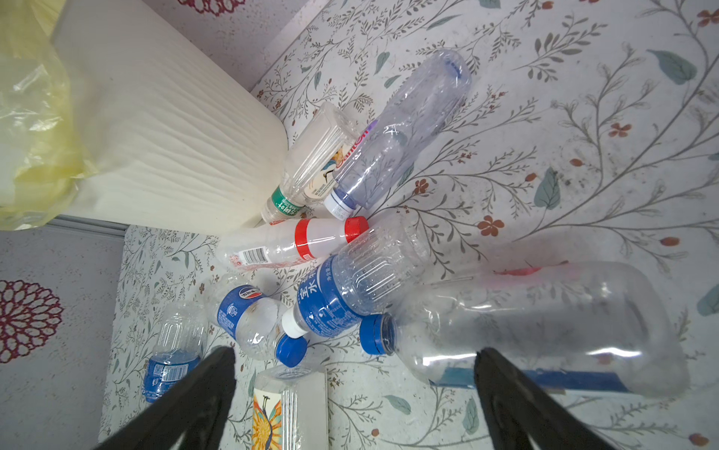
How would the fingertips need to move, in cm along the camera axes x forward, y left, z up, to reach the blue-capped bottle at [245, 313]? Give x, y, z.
(18.8, 12.5, -4.9)
